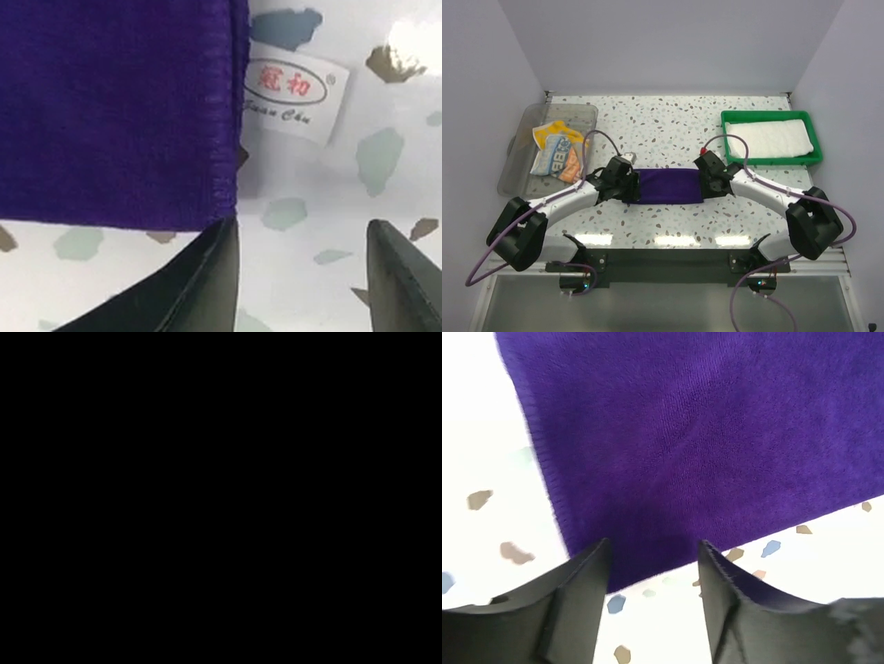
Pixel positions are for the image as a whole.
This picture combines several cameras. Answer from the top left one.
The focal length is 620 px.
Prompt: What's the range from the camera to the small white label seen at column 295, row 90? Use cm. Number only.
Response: 16.5

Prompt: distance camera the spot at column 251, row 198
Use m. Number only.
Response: 0.183

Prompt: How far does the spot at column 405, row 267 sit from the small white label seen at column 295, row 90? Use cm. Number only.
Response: 7.1

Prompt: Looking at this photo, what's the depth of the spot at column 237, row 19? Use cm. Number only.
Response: 15.0

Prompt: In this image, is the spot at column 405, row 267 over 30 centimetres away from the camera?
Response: No

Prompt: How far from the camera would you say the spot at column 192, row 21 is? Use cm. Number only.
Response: 15.3

